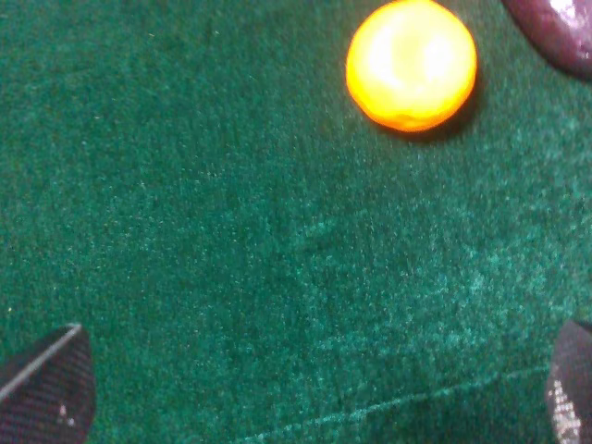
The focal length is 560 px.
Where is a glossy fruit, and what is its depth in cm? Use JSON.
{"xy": [412, 55], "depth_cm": 31.6}
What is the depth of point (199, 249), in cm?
36.1
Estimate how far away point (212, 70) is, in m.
0.374
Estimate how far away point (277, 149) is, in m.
0.368
